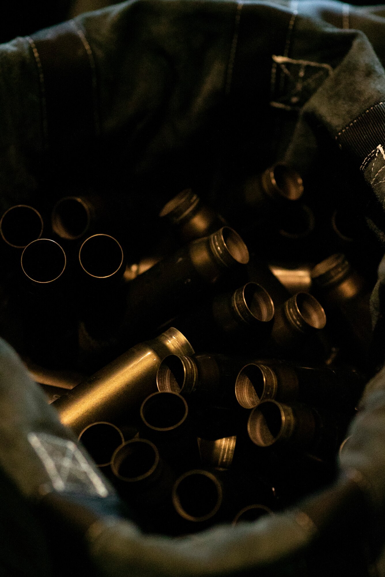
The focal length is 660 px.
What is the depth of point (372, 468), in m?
0.315
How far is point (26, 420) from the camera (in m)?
0.322
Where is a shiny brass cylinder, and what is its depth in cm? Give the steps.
Pixel: (119, 383)
Edge pixels: (62, 422), (183, 337)
Size in pixels = sqrt((183 - 62)^2 + (422 - 337)^2) = 148 px
Real size ≈ 9.6 cm
Distance from the camera = focal length * real size / size in pixels = 660 * 9.6 / 148 = 42.8 cm
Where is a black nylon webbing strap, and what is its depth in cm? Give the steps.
Pixel: (66, 89)
Edge pixels: (60, 24), (72, 155)
Size in pixels = sqrt((72 - 60)^2 + (155 - 24)^2) = 132 px
Real size ≈ 9.3 cm
Distance from the camera = focal length * real size / size in pixels = 660 * 9.3 / 132 = 46.5 cm
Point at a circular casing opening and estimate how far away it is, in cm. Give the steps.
Pixel: (197, 495)
Edge pixels: (192, 520), (202, 469)
Size in pixels = sqrt((202 - 192)^2 + (520 - 469)^2) = 52 px
Real size ≈ 2.9 cm
Distance from the camera = focal length * real size / size in pixels = 660 * 2.9 / 52 = 36.8 cm
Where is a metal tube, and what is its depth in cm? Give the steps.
Pixel: (178, 281)
Edge pixels: (116, 329), (239, 237)
Size in pixels = sqrt((239 - 116)^2 + (329 - 237)^2) = 154 px
Real size ≈ 10.6 cm
Distance from the camera = focal length * real size / size in pixels = 660 * 10.6 / 154 = 45.4 cm
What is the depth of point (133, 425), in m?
0.432
